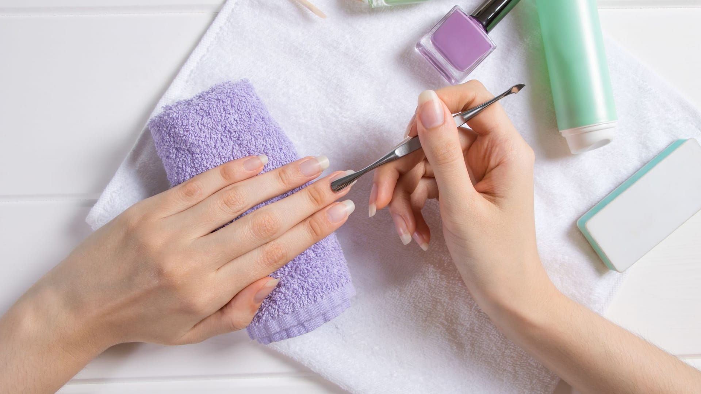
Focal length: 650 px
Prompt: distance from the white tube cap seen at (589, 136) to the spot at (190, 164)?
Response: 9.7 in

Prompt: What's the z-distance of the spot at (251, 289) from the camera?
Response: 14.6 in

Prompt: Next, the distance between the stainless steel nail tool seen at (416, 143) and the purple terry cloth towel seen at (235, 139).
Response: 4.2 in

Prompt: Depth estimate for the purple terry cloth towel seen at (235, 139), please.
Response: 14.9 in

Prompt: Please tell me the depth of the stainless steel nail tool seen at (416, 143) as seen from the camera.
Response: 14.9 in

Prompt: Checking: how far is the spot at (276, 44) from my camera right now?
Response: 17.0 in

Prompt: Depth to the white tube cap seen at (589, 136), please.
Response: 16.1 in

